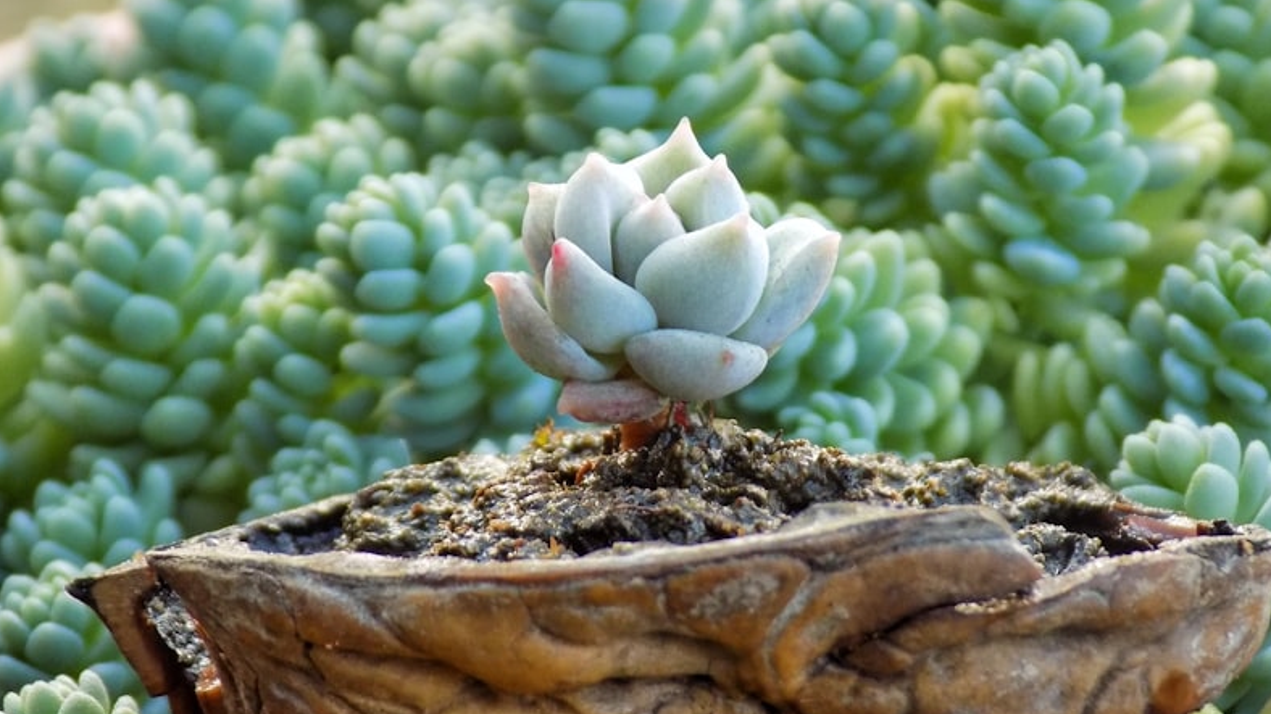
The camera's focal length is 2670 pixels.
Pick the nearer of pixel 170,427 and the walnut shell planter at 695,671.
Answer:
walnut shell planter at 695,671
Give me the range from the camera to the small white succulent rosette at 657,281. I need it in m. Leave out the unit.
Answer:
0.094
Less than 0.07m from the camera: is that where pixel 987,695 is? Yes or no?
Answer:
No
Is pixel 465,619 or is pixel 1021,86 the farther one from the camera?
Answer:
pixel 1021,86
